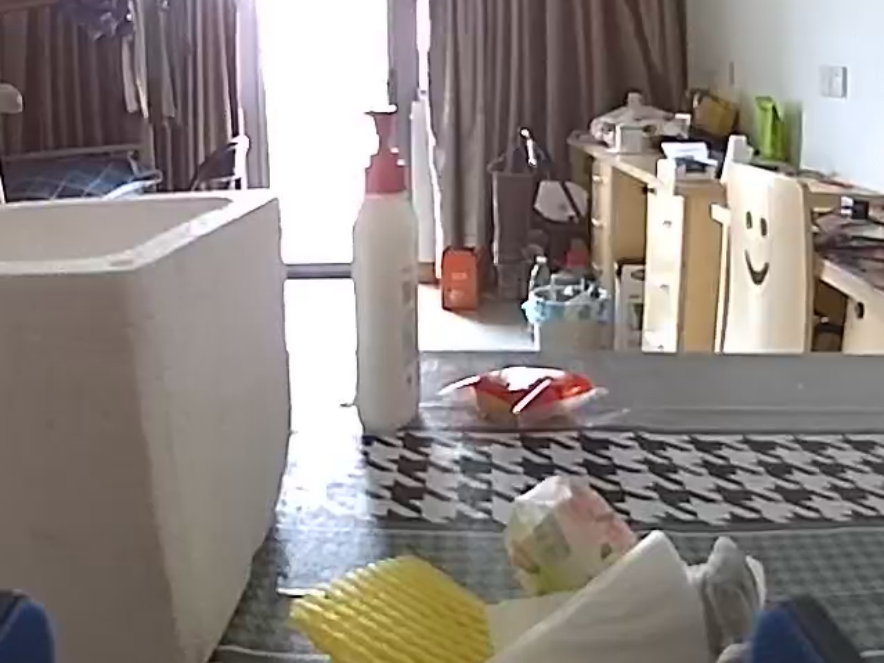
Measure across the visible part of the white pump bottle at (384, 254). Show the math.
Real size ≈ 20.0 cm
Edge pixels: (383, 111), (387, 432)
Apparent size = √((387 - 383)² + (432 - 111)²) = 321 px
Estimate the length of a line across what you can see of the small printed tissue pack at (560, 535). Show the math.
Real size ≈ 4.2 cm
Edge pixels: (512, 567), (607, 504)
Apparent size = √((607 - 512)² + (567 - 504)²) = 114 px
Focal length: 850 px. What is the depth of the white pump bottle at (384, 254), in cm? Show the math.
Distance from the camera = focal length · real size / apparent size = 850 · 20.0 / 321 = 53.0 cm
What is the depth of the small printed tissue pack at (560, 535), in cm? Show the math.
Distance from the camera = focal length · real size / apparent size = 850 · 4.2 / 114 = 31.3 cm
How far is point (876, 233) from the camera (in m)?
1.231
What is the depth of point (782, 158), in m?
2.501
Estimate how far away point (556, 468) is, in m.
0.482
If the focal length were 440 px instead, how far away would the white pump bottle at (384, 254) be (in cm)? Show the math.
Distance from the camera = focal length · real size / apparent size = 440 · 20.0 / 321 = 27.4 cm
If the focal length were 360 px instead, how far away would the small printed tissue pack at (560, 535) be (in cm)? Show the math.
Distance from the camera = focal length · real size / apparent size = 360 · 4.2 / 114 = 13.3 cm
